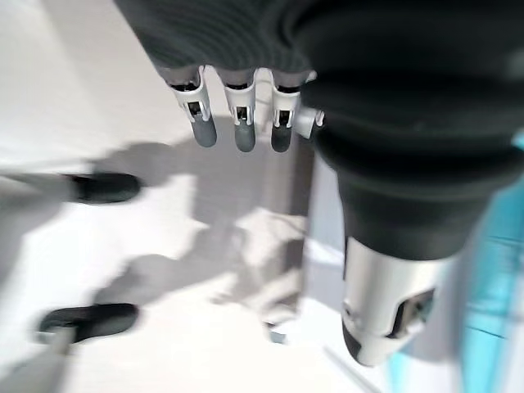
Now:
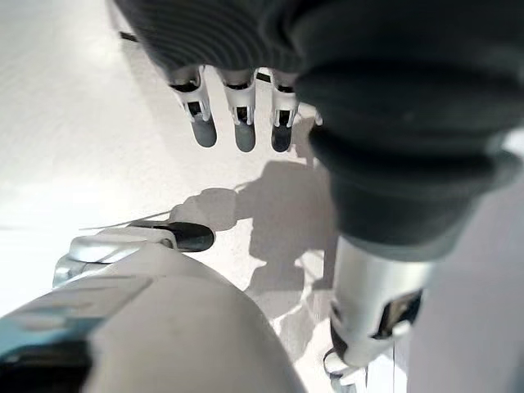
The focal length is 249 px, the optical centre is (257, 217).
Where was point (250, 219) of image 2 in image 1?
[191, 179]
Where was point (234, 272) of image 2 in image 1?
[173, 235]
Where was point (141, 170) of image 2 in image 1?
[53, 117]
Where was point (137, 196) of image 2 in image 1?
[50, 147]
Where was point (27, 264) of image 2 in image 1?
out of view
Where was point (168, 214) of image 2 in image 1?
[90, 169]
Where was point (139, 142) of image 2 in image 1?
[49, 83]
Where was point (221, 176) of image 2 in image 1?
[154, 129]
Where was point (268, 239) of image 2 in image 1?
[210, 201]
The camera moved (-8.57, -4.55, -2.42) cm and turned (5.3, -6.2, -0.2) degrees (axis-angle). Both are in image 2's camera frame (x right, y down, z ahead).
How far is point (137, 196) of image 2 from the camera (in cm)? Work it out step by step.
Match in image 1: (50, 147)
Lens distortion: small
Corrected for the turn = (50, 147) rotated by (-5.3, 6.2, 0.2) degrees = (96, 175)
Shift in x = 96 - 137 = -41 px
Pixels from centre = 96 - 257 = -161 px
Depth = (focal length × move right - pixels from centre × move ahead) / shift = (249 × (-8.57) - (-161) × (-2.42)) / (-41) = (-2133.93 - 389.62) / (-41) = -2523.55 / (-41) = 61.6 cm
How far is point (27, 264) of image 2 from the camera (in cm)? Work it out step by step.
Match in image 1: out of view, so can't triangulate
Depth by eye ≈ 55.6 cm
